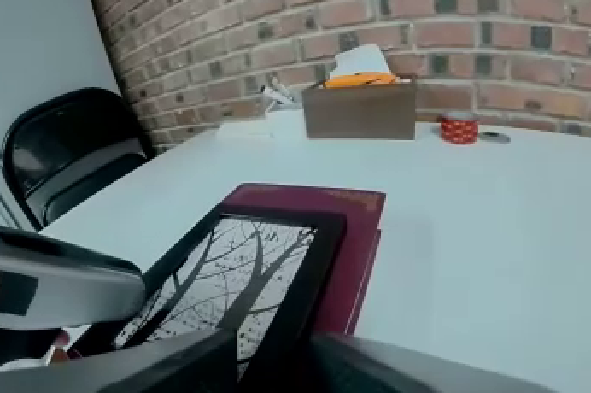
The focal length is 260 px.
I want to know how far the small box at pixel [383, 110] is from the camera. 0.399 m
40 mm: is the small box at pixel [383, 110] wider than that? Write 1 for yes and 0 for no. 1
